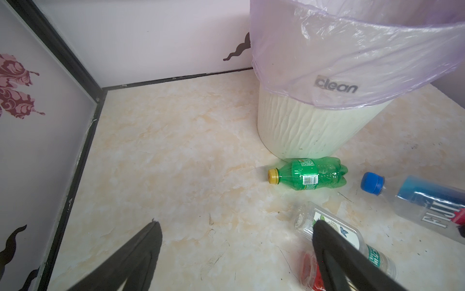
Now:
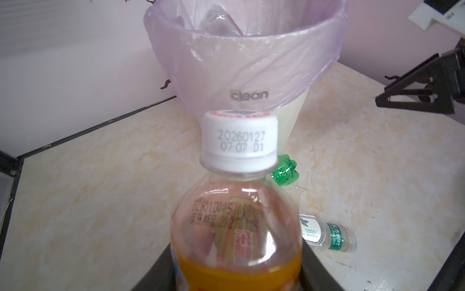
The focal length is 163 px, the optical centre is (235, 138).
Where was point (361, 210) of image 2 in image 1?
[406, 242]
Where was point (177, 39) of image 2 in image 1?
[289, 11]
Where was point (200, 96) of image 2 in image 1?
[285, 74]
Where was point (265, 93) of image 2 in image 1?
[354, 87]
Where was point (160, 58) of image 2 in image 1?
[254, 28]
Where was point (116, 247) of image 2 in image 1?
[166, 184]
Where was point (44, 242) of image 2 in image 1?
[115, 160]
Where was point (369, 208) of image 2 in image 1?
[416, 244]
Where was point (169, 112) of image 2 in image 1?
[226, 83]
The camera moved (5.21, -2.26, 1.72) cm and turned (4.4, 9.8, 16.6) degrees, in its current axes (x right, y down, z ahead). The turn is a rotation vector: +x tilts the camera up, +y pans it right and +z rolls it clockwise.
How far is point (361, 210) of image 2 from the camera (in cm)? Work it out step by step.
Same point in image 1: (406, 242)
Lens distortion: small, but non-square pixels can throw off triangulation
Depth ≈ 34.1 cm
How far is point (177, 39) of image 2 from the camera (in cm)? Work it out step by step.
Same point in image 1: (289, 11)
Lens distortion: small, but non-square pixels can throw off triangulation
Depth ≈ 17.5 cm
